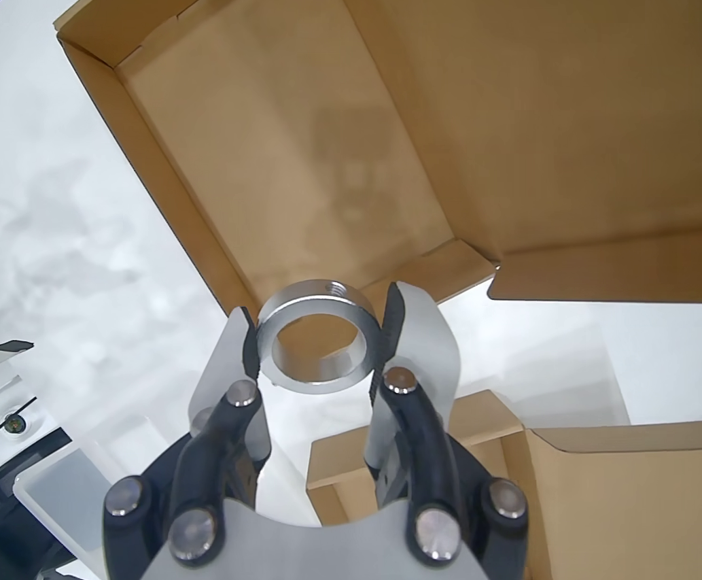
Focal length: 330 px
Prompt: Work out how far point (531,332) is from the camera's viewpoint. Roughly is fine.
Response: roughly 34 cm

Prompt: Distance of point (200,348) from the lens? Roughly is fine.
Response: roughly 34 cm

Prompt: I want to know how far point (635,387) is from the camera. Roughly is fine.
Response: roughly 36 cm

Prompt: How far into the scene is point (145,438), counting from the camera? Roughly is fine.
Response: roughly 36 cm

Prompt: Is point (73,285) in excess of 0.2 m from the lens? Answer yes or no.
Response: yes

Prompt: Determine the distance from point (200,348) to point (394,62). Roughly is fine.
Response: roughly 33 cm

